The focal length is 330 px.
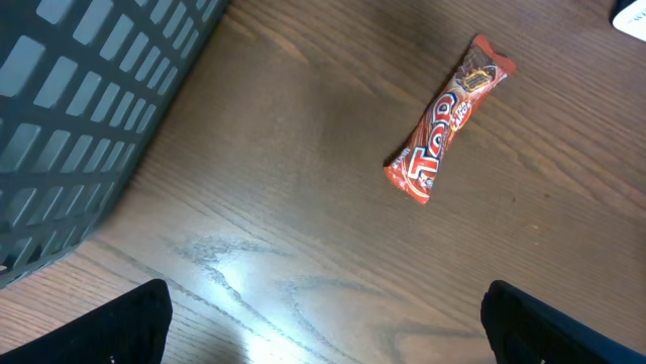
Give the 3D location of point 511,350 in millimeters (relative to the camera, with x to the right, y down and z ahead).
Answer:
(47, 43, 83)

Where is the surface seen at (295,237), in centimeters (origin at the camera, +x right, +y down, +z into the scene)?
(-3.1, 5.5, 33.5)

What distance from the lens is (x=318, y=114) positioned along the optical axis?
1.107ft

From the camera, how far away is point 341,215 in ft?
1.11

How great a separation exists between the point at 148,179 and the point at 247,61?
0.15 m

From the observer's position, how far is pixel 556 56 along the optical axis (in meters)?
0.35

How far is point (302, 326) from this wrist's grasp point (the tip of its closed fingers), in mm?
266

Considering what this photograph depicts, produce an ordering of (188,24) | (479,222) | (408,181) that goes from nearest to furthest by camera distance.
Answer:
(188,24) → (408,181) → (479,222)

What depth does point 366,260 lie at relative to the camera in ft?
1.11

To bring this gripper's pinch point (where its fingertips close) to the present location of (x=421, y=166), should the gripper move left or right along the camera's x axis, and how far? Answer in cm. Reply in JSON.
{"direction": "right", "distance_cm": 9.4}

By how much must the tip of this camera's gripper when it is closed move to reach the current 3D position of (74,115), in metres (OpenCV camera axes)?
(-0.141, -0.072, 0.088)

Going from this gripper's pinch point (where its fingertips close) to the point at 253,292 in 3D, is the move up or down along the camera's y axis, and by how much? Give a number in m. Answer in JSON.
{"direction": "down", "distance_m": 0.078}

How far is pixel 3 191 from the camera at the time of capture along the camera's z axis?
16.2cm

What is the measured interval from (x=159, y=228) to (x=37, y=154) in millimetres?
167

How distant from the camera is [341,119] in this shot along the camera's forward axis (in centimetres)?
33.9

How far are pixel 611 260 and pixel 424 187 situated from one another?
234mm

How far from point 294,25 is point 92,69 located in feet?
0.69

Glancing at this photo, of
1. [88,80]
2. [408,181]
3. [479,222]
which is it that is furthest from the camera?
[479,222]

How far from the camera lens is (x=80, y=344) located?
0.07m

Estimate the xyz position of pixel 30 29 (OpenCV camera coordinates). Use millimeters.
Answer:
(-120, -62, 133)

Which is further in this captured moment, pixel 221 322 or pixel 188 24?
pixel 221 322

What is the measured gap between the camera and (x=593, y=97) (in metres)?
0.36

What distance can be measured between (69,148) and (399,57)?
297 mm

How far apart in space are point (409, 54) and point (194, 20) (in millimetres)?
211

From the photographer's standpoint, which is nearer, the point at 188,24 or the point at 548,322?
the point at 548,322

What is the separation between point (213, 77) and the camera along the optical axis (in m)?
0.33

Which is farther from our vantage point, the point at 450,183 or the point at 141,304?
the point at 450,183
